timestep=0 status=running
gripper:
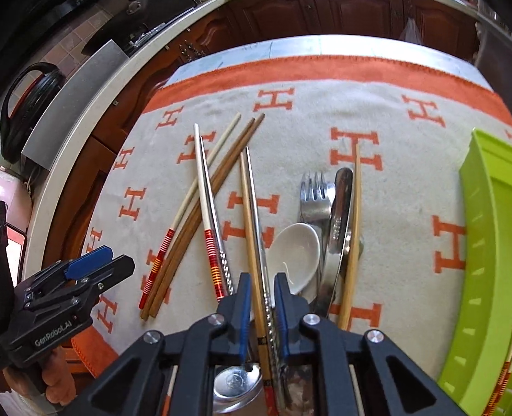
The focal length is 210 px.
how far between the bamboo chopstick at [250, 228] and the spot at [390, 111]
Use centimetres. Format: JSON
{"answer_cm": 18.5}
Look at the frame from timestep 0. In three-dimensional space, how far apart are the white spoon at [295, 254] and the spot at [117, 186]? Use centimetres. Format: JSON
{"answer_cm": 29.2}
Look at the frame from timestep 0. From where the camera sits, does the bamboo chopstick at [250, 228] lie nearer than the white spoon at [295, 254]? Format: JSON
{"answer": false}
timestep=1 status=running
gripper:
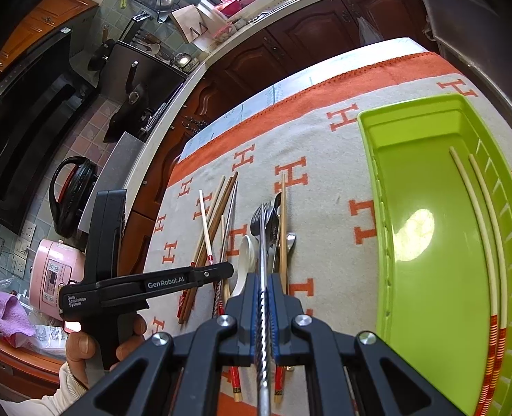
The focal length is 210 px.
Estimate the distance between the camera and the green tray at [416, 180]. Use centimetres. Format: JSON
{"answer_cm": 14.8}
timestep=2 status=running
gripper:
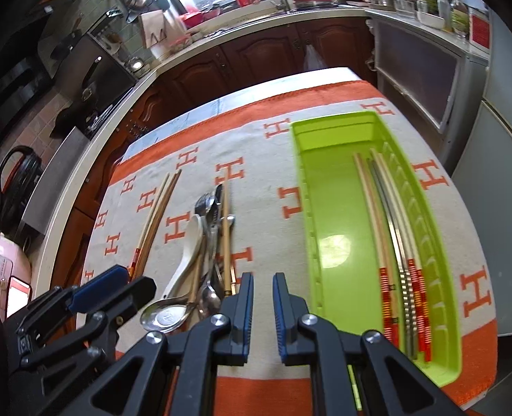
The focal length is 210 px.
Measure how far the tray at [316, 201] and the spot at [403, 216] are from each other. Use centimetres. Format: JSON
{"answer_cm": 9.9}
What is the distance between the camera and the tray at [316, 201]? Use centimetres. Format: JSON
{"answer_cm": 23.1}
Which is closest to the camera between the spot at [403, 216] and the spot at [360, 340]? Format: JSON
{"answer": "spot at [360, 340]"}
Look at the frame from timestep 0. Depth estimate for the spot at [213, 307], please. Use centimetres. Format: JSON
{"answer_cm": 15.5}
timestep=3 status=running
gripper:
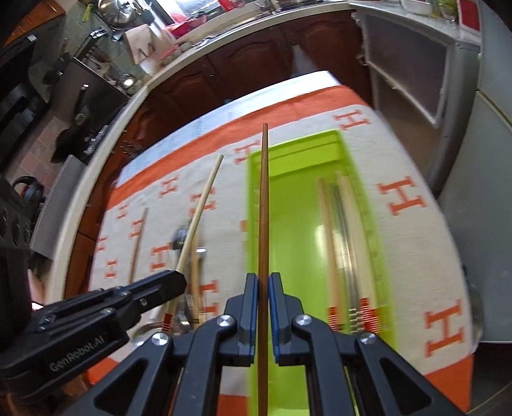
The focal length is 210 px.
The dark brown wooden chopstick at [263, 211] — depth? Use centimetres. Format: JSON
{"answer_cm": 14.0}
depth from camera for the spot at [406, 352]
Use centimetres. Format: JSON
{"answer_cm": 11.9}
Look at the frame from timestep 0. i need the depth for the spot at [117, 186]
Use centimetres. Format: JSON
{"answer_cm": 27.8}
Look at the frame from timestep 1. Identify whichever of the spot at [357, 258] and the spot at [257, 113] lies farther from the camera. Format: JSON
{"answer": "spot at [257, 113]"}
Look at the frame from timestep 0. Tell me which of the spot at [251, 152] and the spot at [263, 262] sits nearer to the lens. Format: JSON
{"answer": "spot at [263, 262]"}
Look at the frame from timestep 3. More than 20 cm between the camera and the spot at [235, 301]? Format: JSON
{"answer": false}
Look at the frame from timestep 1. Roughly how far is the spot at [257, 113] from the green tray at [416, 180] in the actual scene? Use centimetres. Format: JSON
{"answer_cm": 32.3}
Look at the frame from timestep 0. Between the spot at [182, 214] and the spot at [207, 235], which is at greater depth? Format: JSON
{"answer": "spot at [182, 214]"}
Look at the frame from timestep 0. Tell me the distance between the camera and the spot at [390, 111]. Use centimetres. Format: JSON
{"answer_cm": 16.8}
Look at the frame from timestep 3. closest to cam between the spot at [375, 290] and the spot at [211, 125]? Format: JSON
{"answer": "spot at [375, 290]"}
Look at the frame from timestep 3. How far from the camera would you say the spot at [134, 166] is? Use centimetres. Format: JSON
{"answer_cm": 55.6}
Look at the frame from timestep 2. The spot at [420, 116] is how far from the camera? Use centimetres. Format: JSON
{"answer_cm": 56.8}
